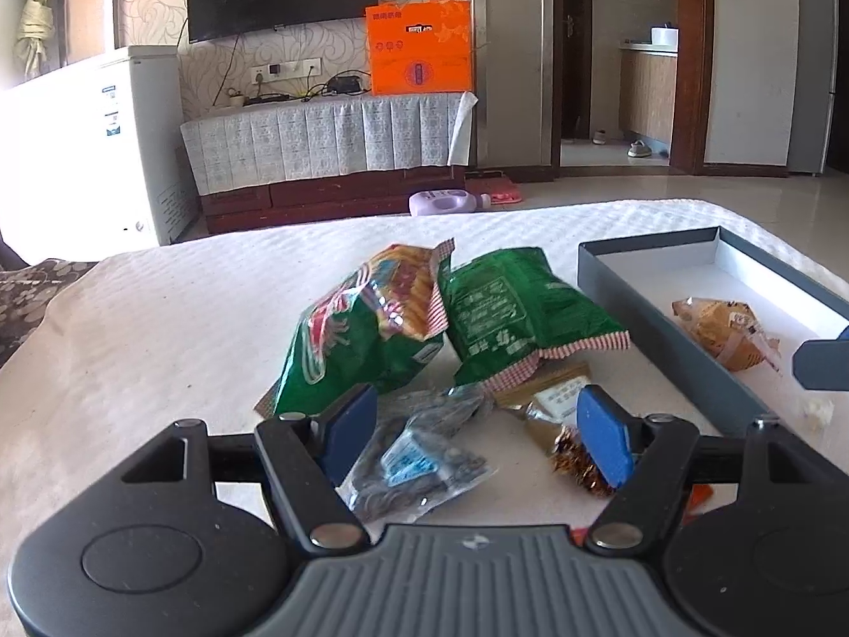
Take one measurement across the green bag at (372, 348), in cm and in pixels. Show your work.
Physical size ≈ 6.9 cm
Endpoints: (329, 292), (402, 386)
Size in pixels = √((402 - 329)² + (386 - 292)²) = 119 px
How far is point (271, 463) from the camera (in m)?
0.08
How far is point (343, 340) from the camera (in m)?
0.25
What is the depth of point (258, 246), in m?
0.52
